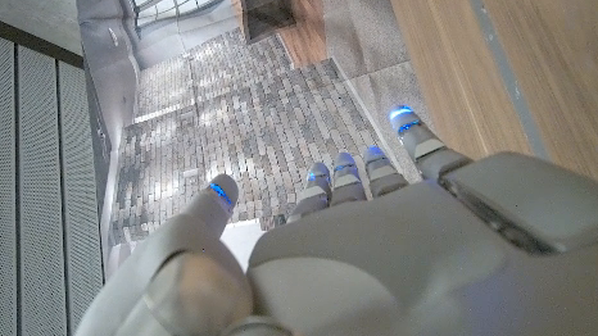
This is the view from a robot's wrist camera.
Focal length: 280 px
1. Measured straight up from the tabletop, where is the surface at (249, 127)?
about 34.6cm
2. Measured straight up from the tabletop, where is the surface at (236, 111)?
about 36.9cm
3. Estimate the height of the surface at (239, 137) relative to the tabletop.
about 37.4cm
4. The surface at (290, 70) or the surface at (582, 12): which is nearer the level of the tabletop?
the surface at (582, 12)
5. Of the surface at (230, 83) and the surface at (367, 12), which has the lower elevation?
the surface at (367, 12)
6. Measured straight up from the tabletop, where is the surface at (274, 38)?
about 24.0cm
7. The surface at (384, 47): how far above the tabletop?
about 3.2cm
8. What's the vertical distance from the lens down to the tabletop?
about 13.7cm
